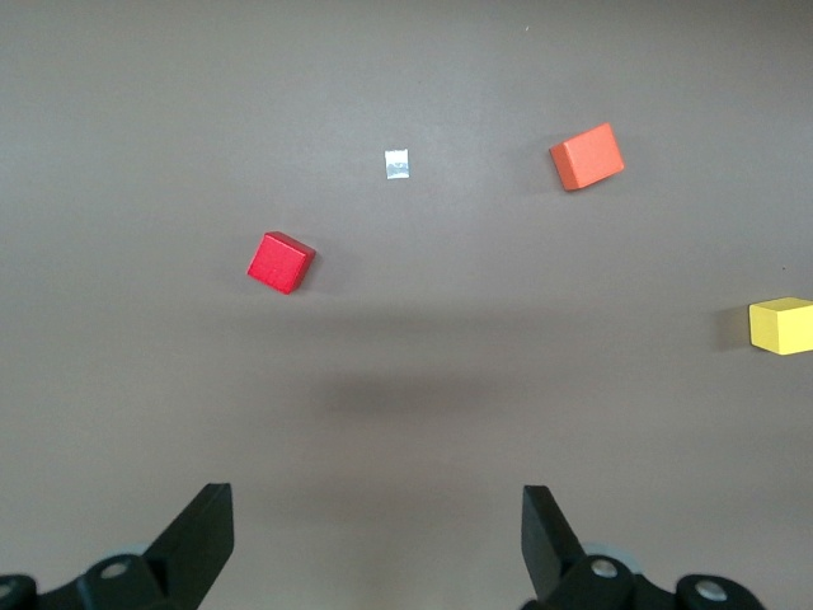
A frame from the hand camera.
To push the yellow cube seen at column 783, row 320 away from the red block seen at column 281, row 263, which side of the yellow cube seen at column 783, row 320 does my hand go on, right or left, from the camera's view?
Answer: left
Suppose a half-photo thumbnail must exclude the red block seen at column 281, row 263. Which half, left or right, should it show?
Answer: right
